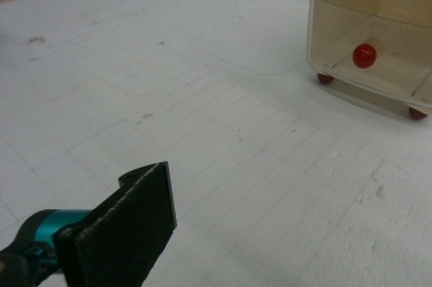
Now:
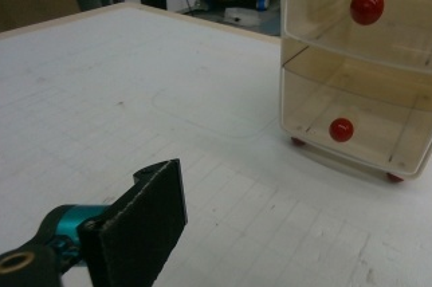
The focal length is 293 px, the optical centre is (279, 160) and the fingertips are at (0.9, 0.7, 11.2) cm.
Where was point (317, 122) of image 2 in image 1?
[343, 61]
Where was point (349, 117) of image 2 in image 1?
[374, 44]
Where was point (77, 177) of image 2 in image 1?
[121, 97]
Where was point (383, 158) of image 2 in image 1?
[405, 94]
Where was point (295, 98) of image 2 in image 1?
[324, 36]
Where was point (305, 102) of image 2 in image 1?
[333, 43]
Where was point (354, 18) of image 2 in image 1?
out of view
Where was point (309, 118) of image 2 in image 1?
[336, 57]
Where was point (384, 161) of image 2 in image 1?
[406, 95]
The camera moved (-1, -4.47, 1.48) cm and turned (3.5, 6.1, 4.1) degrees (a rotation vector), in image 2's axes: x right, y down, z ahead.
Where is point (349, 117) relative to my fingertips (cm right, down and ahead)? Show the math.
In image 1: (374, 44)
Lens distortion: small
Corrected for the turn = (374, 44) rotated by (-3.5, -6.1, -4.1) degrees = (331, 62)
Parallax in y = 62 - 117 = -55 px
Pixels from centre = 62 - 160 = -98 px
Depth = (focal length · move down - pixels from centre · move ahead) / parallax = (293 · (-4.47) - (-98) · 1.48) / (-55) = (-1309.71 - (-145.04)) / (-55) = -1164.67 / (-55) = 21.2 cm
Right of the camera = (x - centre x) · depth / focal length = (349 - 279) · 21.2 / 293 = 5.1 cm
Down from the camera = (y - centre y) · depth / focal length = (117 - 160) · 21.2 / 293 = -3.1 cm
Offset = (right, down, depth) - fingertips = (5.1, -3.1, 21.2) - (0.9, 0.7, 11.2) = (4.2, -3.8, 10.0) cm
Would closing now pinch that exact spot? no
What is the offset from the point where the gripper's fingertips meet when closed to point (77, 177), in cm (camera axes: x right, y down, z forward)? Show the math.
In image 1: (121, 97)
Lens distortion: small
Corrected for the turn = (121, 97) rotated by (-3.5, -6.1, -4.1) degrees = (76, 125)
Parallax in y = 125 - 177 = -52 px
Pixels from centre = 125 - 160 = -35 px
Depth = (focal length · move down - pixels from centre · move ahead) / parallax = (293 · (-4.47) - (-35) · 1.48) / (-52) = (-1309.71 - (-51.8)) / (-52) = -1257.91 / (-52) = 24.2 cm
Right of the camera ≈ -16.9 cm
Down from the camera ≈ 1.4 cm
Offset = (right, down, depth) - fingertips = (-16.9, 1.4, 24.2) - (0.9, 0.7, 11.2) = (-17.8, 0.7, 13.0) cm
Would closing now pinch that exact spot? no
